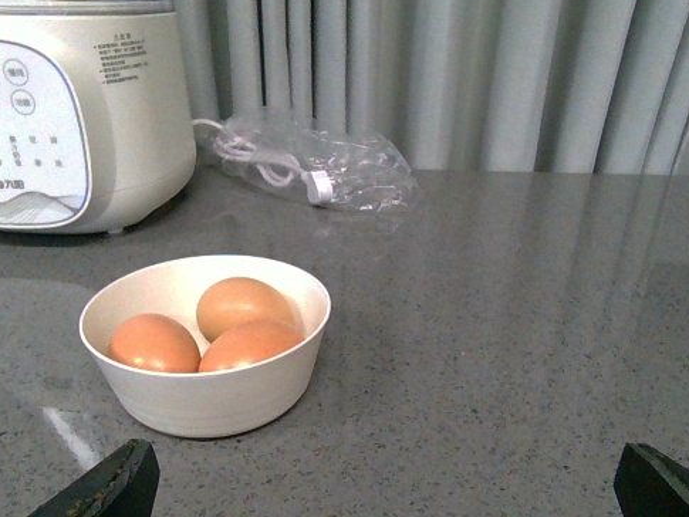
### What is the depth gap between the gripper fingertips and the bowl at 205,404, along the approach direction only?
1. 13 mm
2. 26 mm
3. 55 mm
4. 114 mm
4

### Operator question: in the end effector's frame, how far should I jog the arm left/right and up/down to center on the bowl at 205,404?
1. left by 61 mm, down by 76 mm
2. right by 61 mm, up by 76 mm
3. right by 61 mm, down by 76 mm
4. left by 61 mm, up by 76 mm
1

